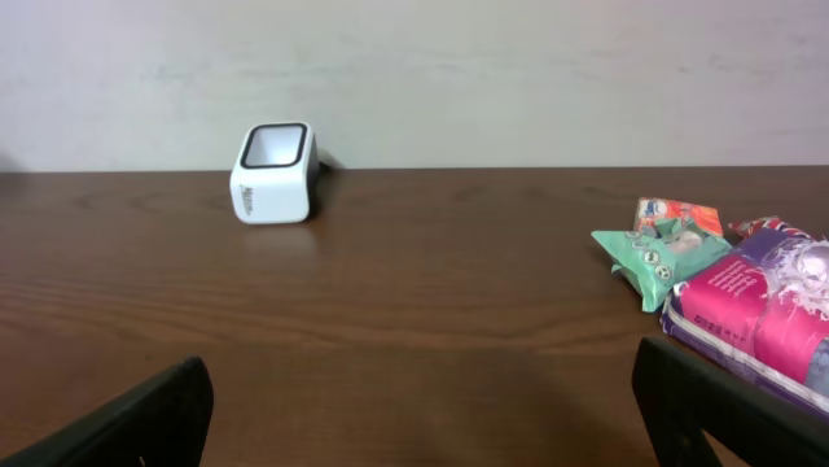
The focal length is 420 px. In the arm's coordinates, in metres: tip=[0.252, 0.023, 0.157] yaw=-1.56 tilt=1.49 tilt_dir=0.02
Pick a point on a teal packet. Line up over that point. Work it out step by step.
Teal packet: at (657, 261)
Spot straight below the gripper: below the picture
Error right in the picture ≈ 0.193 m
Error up in the picture ≈ 0.221 m
Picture right, in the arm's axes = (cos(yaw), sin(yaw)) = (cos(-1.56), sin(-1.56)) = (0.011, -1.000)
Picture up, in the arm's axes = (-sin(yaw), cos(yaw)) = (1.000, 0.011)
Move = error right × picture right + error up × picture up = 0.193 × (0.011, -1.000) + 0.221 × (1.000, 0.011) = (0.223, -0.191) m
Target = tip + move = (0.252, 0.023) + (0.223, -0.191) = (0.475, -0.168) m
Length of the move = √(0.223² + (-0.191)²) = 0.294 m
Lined up before the move (within 0.02 m)? 0.294 ≥ 0.02, so no
